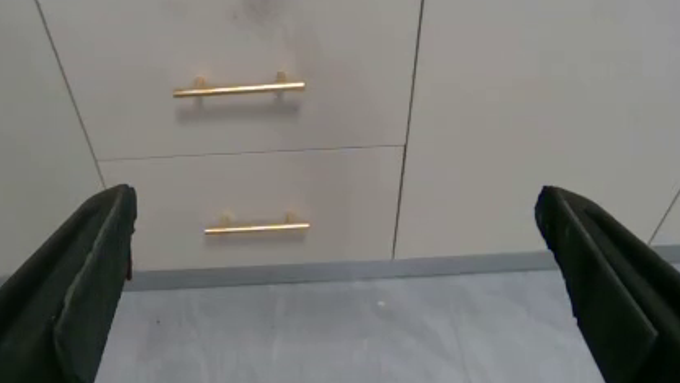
Prompt: What's the as-the-crow-flies distance from pixel (532, 352) to pixel (193, 315)? [centimetres] Tell me briefly.
Response: Close to 55.7 centimetres.

Prompt: What's the as-the-crow-flies distance from pixel (455, 217) to pixel (0, 31)? [centimetres] Tell me briefly.
Response: Close to 68.3 centimetres.

Prompt: What's the as-the-crow-flies distance from pixel (291, 225) to pixel (150, 255)? [centimetres] Tell me briefly.
Response: Close to 24.8 centimetres.

Prompt: What depth would a depth sensor at the camera report for pixel (150, 255)? [centimetres] Tell me briefly.
Response: 87.4 centimetres, roughly.

Prompt: In this picture, how far from the camera is pixel (455, 217)? [centimetres] Tell me briefly.
Response: Roughly 88.3 centimetres from the viewpoint.

Prompt: what is distance of pixel (291, 225) to the camera
[centimetres] Tell me briefly.
Response: Roughly 83.7 centimetres from the viewpoint.

Prompt: So how far away from us is pixel (193, 315) in this picture? [centimetres] Tell me briefly.
Response: Close to 89.9 centimetres.

